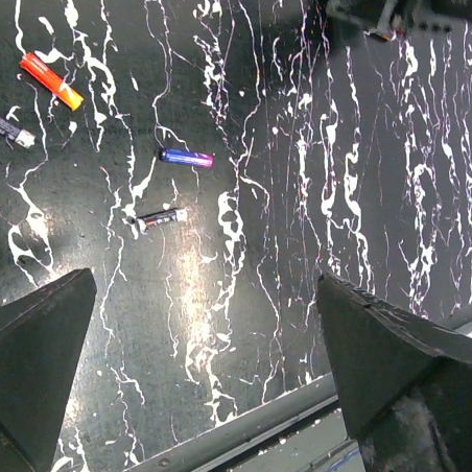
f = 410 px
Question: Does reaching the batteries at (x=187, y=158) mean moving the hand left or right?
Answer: left

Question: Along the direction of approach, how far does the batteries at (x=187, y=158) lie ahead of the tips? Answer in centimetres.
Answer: 16.6 centimetres

